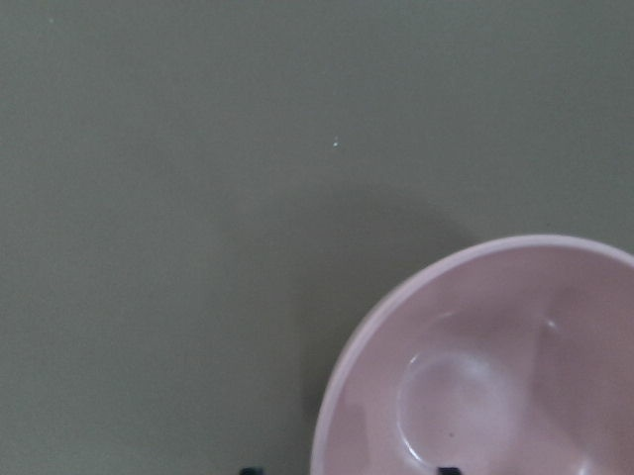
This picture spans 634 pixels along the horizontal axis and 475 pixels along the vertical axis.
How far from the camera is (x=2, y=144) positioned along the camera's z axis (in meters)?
0.15

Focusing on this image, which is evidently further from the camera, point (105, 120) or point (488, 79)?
point (488, 79)

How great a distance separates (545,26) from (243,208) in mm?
144

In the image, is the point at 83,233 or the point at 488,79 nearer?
the point at 83,233

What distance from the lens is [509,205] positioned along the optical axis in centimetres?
19.1

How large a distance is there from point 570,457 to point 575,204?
0.10 meters

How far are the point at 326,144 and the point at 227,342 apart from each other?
0.277 ft

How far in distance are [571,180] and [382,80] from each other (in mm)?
92

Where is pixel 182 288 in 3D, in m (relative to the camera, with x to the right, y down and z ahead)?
(-0.050, 0.018, 0.170)

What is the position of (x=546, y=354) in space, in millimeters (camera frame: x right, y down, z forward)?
(90, 45, 181)

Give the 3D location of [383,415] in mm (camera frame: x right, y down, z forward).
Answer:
(25, 67, 175)

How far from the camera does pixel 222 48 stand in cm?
16.6

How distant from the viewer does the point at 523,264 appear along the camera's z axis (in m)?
0.16

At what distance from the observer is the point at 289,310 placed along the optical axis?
0.18 metres

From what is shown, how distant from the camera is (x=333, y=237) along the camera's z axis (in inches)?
7.02

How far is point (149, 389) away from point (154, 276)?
4.2 centimetres

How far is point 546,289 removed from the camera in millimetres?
169

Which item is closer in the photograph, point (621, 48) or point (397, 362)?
point (397, 362)

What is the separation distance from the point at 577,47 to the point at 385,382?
159 mm

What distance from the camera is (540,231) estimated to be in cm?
19.6

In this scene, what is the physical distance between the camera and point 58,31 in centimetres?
15.8
